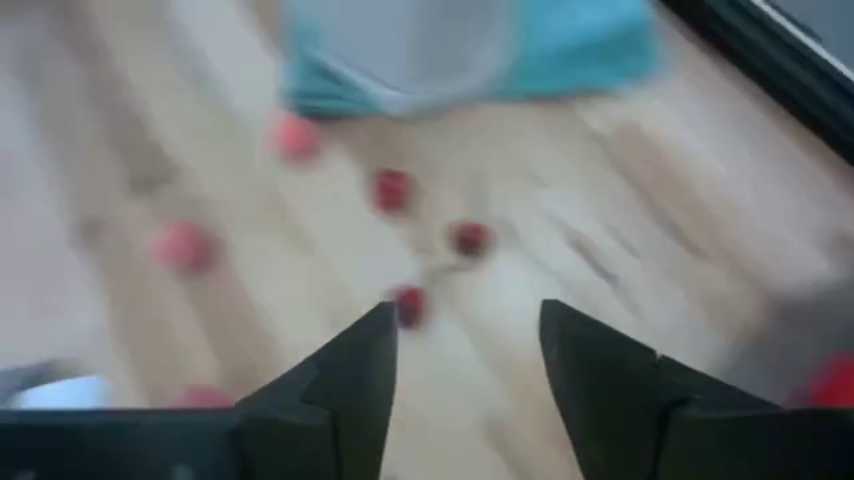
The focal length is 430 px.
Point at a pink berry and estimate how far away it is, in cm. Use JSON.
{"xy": [298, 138], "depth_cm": 26.6}
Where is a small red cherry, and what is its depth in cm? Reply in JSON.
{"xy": [473, 235], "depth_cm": 23.4}
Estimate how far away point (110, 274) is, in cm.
27.1
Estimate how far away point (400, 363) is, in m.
0.237
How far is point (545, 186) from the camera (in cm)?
25.6
